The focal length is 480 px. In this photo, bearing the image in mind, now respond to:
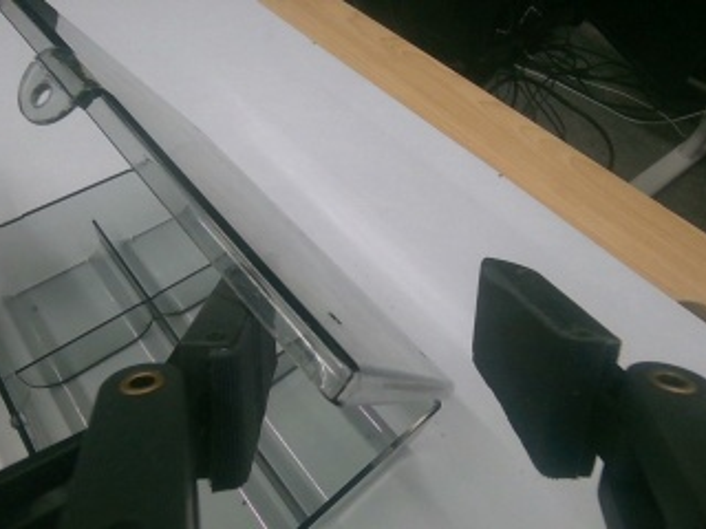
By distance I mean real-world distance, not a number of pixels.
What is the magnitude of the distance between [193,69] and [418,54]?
0.681 feet

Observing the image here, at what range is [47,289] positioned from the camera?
0.235 m

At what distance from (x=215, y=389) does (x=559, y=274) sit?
257 millimetres

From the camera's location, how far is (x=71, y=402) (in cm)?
20.4

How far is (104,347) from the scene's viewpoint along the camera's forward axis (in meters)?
0.221

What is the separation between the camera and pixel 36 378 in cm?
20.9

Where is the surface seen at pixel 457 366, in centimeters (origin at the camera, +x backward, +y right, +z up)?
(-24.2, 5.2, -5.1)

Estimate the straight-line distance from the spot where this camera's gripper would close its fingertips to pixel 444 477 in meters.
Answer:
0.134

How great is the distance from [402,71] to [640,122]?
5.016ft

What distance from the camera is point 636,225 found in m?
0.345

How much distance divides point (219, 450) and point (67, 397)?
0.174 m

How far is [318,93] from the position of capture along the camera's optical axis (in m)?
0.363

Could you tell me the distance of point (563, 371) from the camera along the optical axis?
0.238 feet

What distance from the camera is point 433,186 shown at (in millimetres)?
316

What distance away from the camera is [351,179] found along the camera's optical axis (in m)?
0.312

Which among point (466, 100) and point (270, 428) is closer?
point (270, 428)

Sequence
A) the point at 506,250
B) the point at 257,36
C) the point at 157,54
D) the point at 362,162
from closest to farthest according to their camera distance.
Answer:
the point at 506,250, the point at 362,162, the point at 157,54, the point at 257,36

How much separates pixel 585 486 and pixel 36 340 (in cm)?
26.0

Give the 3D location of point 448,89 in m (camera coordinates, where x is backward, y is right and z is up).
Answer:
(-0.420, 0.083, 0.152)

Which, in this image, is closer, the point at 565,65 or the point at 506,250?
the point at 506,250

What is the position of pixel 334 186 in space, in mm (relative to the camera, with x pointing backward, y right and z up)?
(-306, -12, 50)

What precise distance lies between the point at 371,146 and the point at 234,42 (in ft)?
0.536

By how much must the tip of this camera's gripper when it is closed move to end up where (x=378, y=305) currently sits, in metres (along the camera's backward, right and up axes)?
(-0.144, 0.011, -0.015)

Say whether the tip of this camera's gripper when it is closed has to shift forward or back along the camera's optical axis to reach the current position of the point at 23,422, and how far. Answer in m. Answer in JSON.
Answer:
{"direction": "forward", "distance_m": 0.046}

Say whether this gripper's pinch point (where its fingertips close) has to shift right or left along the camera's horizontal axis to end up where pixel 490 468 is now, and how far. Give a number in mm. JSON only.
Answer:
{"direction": "right", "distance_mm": 58}

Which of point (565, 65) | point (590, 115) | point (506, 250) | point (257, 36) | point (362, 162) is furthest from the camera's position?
point (565, 65)

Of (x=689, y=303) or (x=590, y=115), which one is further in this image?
(x=590, y=115)
